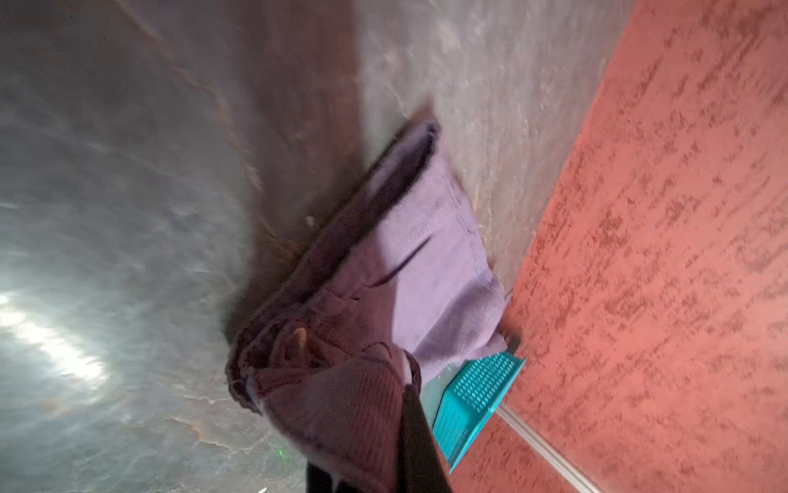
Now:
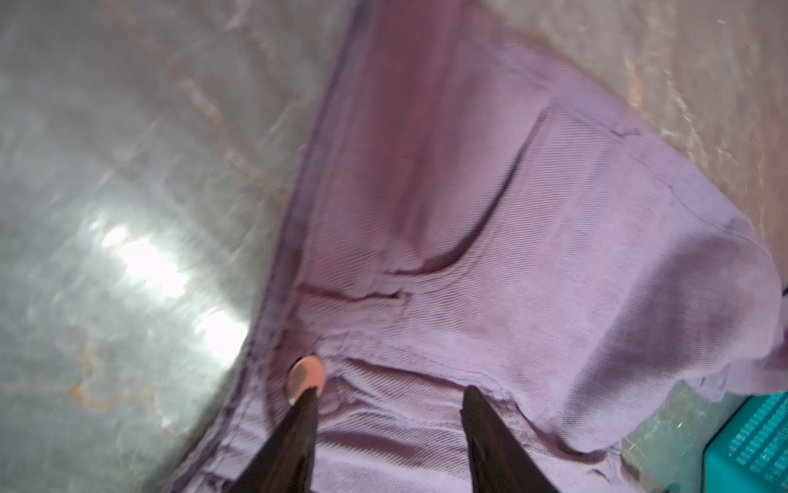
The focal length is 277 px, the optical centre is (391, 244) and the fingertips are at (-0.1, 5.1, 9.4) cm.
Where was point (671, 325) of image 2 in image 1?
[454, 332]
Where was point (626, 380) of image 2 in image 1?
[427, 360]
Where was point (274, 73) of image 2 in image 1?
[309, 171]
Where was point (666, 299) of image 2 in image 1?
[455, 318]
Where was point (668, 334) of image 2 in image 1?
[451, 337]
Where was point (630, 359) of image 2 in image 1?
[432, 349]
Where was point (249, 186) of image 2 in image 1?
[264, 241]
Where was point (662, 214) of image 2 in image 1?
[467, 272]
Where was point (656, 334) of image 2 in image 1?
[446, 337]
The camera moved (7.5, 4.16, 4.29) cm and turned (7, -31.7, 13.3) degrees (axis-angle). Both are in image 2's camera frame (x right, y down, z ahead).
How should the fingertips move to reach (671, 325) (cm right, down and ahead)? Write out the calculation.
Match in image 1: (454, 332)
Lens distortion: small, but non-square pixels can throw off triangulation
Estimated depth: about 18.5 cm
Right of the camera: about 18.8 cm
Down from the camera: about 5.0 cm
From the fingertips = (right, down, depth) - fingertips = (18.8, 5.0, 18.5) - (-0.1, 5.1, 9.4) = (18.9, -0.1, 9.1) cm
Between the fingers? no
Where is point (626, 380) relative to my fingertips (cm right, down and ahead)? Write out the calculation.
Match in image 1: (427, 360)
Lens distortion: small, but non-square pixels can throw off triangulation
Estimated depth: about 18.7 cm
Right of the camera: about 15.9 cm
Down from the camera: about 8.6 cm
From the fingertips = (right, down, depth) - fingertips = (15.9, 8.6, 18.7) - (-0.1, 5.1, 9.4) = (16.0, 3.5, 9.3) cm
Between the fingers? no
